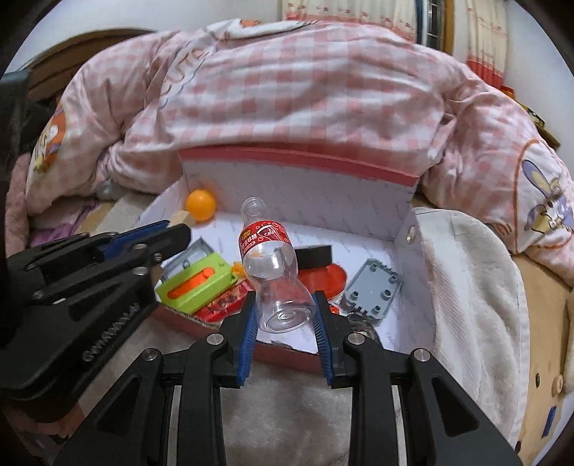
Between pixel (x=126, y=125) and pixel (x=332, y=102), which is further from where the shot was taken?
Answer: pixel (x=126, y=125)
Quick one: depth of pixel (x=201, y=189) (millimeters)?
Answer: 255mm
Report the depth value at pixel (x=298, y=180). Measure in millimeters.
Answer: 226mm
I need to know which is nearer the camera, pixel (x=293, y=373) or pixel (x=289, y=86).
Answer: pixel (x=293, y=373)
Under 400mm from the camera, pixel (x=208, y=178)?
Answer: yep
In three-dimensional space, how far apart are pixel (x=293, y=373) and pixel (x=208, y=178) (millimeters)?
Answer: 229mm
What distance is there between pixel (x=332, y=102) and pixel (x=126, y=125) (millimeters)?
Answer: 397mm
